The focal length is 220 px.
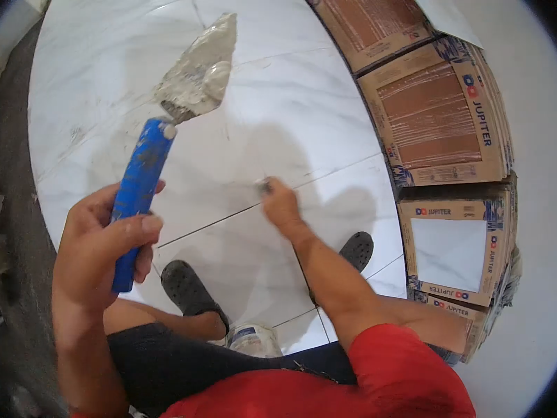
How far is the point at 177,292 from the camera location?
517mm

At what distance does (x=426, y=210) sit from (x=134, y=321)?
791 mm

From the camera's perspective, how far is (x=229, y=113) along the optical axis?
534mm

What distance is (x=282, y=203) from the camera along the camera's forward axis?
44.3cm

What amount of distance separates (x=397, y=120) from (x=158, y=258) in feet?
2.74

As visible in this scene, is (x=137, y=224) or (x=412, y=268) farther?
(x=412, y=268)

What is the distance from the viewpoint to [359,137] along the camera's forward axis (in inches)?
24.02

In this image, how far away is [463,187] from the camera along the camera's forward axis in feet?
1.58

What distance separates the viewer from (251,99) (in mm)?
536

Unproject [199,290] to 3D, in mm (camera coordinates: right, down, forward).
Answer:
(-219, 228, 545)

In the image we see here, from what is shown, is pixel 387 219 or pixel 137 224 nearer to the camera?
pixel 137 224

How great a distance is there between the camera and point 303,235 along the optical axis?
1.280ft

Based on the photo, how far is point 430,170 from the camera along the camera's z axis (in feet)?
1.78

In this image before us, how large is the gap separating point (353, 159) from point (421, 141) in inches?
9.26

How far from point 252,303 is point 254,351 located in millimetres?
162

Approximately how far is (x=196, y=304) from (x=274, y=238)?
0.30 meters

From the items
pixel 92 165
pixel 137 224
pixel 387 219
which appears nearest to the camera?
pixel 137 224

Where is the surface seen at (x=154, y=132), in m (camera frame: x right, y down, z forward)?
(-0.098, -0.061, 0.143)

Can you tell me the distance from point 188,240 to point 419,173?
29.04 inches

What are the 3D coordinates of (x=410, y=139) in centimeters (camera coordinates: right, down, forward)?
(41.5, -21.6, 55.8)

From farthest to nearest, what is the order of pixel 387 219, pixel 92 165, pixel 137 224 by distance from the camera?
pixel 387 219
pixel 92 165
pixel 137 224

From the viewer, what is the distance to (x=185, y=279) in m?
0.52
